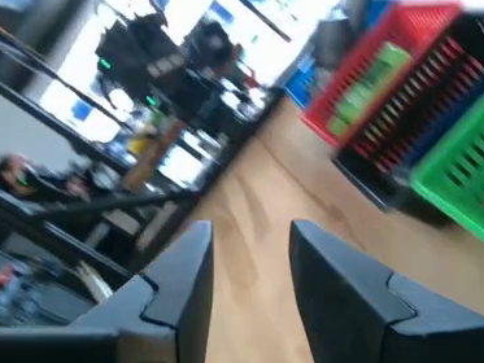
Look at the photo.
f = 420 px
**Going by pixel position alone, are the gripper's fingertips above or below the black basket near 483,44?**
Below

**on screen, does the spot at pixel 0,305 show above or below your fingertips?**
Below

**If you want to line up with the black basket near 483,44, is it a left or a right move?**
Right

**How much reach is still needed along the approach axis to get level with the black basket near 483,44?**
~24.7 cm

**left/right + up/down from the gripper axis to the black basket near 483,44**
Right 19.4 cm; up 3.6 cm

